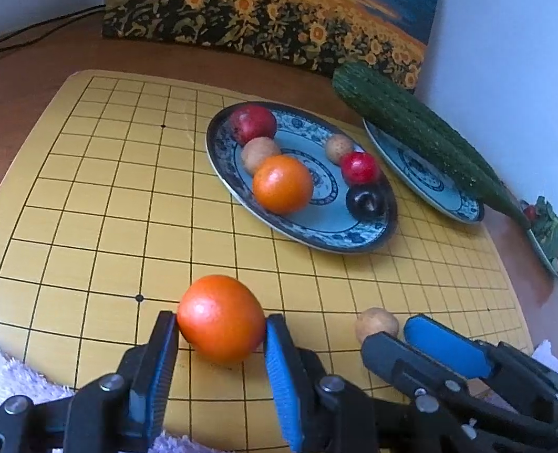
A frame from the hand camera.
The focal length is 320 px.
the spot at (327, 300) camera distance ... 175 millimeters
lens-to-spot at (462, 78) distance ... 499 millimeters
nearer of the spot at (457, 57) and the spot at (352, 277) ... The spot at (352, 277)
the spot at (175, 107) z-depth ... 233 millimeters
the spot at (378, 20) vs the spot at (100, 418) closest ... The spot at (100, 418)
